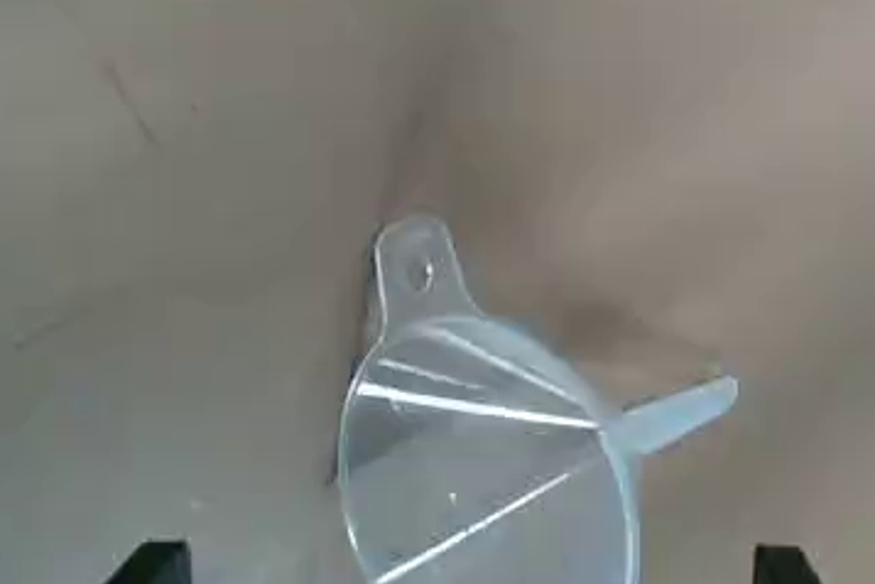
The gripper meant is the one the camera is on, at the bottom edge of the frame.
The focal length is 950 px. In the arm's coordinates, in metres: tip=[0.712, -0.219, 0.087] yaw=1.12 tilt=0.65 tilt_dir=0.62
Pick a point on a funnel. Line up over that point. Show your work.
Funnel: pixel (488, 496)
Where the gripper would land: (295, 343)
Gap right in the image ≈ 0.039 m
Gap up in the image ≈ -0.049 m
Image right, in the arm's axes = (cos(yaw), sin(yaw)) = (cos(1.12), sin(1.12)) = (0.436, 0.900)
Image up, in the arm's axes = (-sin(yaw), cos(yaw)) = (-0.900, 0.436)
Move = gap right × image right + gap up × image up = 0.039 × (0.436, 0.900) + (-0.049) × (-0.900, 0.436) = (0.061, 0.014) m
Target = tip + move = (0.712, -0.219) + (0.061, 0.014) = (0.773, -0.205) m
Distance to move = √(0.061² + 0.014²) = 0.063 m
Lined up to begin with (within 0.02 m)? 0.063 ≥ 0.02, so no
